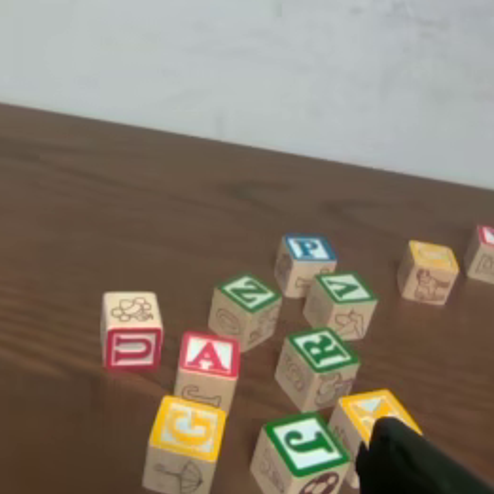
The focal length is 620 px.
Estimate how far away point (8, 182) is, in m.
0.499
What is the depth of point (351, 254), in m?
0.464
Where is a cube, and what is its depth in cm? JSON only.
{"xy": [318, 362], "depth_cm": 31.4}
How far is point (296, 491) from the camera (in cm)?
26.1
